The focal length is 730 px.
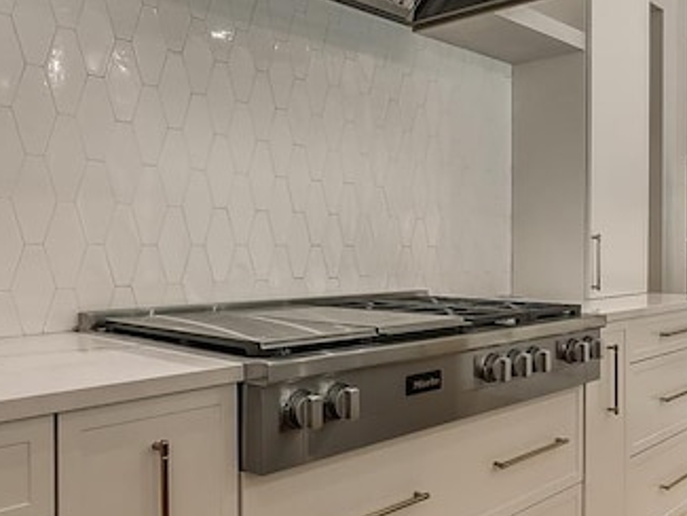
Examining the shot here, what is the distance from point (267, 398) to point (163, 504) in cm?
22

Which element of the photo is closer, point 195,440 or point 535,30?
point 195,440

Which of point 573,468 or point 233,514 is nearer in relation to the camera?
point 233,514

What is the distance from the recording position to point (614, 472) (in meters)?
2.18

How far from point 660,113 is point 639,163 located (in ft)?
4.68

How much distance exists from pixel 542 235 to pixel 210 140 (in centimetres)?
143

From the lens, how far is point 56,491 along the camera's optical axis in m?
1.00

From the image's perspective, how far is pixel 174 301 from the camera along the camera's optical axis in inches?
72.7

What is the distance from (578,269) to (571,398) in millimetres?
774

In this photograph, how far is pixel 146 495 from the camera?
1088 millimetres

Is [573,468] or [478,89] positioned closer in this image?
[573,468]

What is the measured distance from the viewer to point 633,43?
2.85m

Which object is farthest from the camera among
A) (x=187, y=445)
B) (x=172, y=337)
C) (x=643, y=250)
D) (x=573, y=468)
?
(x=643, y=250)

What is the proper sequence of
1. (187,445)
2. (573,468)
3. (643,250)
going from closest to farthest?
(187,445) < (573,468) < (643,250)

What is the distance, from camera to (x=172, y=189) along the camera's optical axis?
1.85m

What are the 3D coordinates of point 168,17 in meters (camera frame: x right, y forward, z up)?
(-0.43, 1.84, 0.59)

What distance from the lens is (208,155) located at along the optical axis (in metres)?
1.92

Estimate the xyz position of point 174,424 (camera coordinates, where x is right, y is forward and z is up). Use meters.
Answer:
(-0.26, 1.12, -0.25)

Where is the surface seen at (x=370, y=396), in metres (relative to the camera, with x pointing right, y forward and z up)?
(0.05, 1.35, -0.26)

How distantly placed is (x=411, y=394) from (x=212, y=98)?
3.19ft

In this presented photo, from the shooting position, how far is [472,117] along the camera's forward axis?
2.73 metres

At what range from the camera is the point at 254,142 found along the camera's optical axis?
6.64ft

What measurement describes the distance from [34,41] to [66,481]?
1032mm
